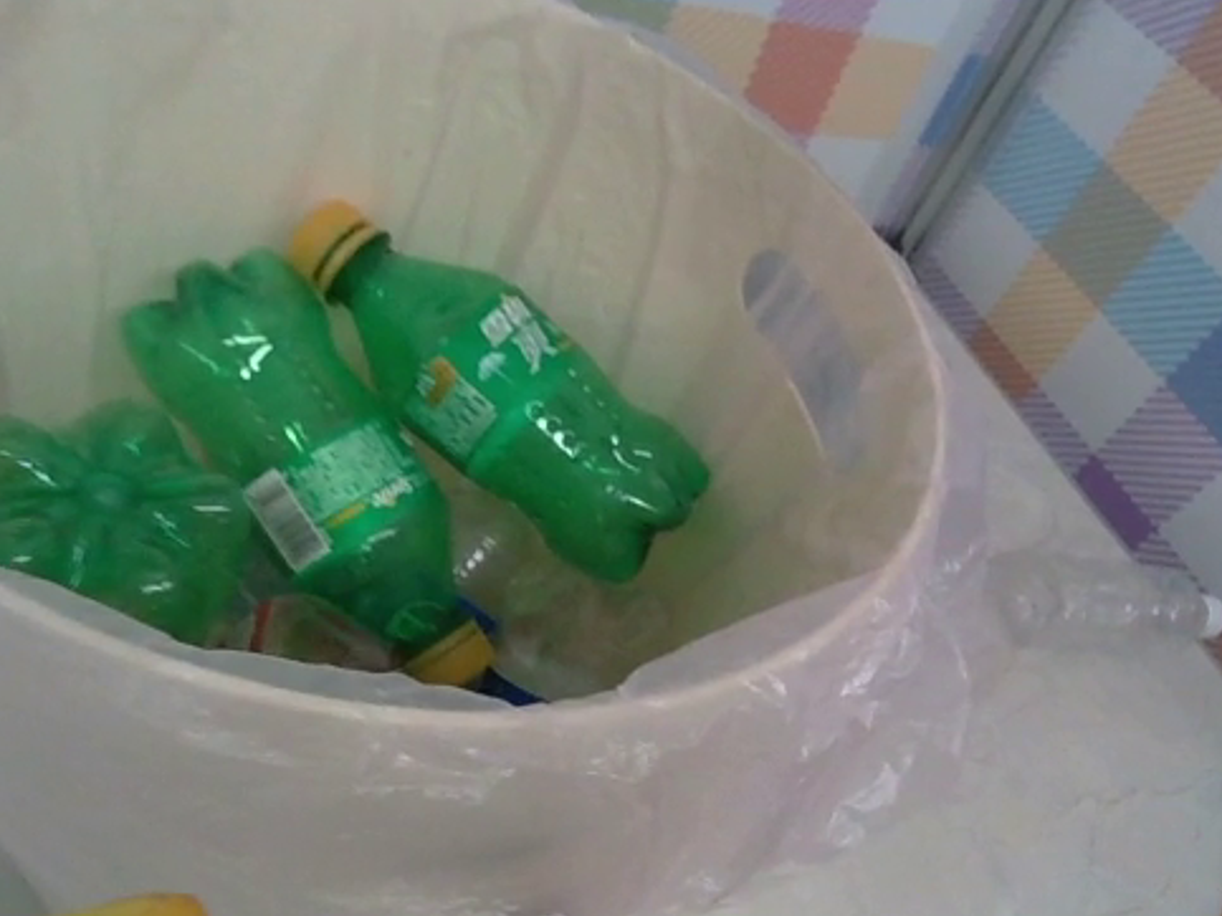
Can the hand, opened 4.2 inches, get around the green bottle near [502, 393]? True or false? true
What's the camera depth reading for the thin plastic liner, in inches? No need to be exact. 6 inches
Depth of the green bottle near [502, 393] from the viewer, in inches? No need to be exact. 13 inches
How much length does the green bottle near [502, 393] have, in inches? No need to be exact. 6 inches
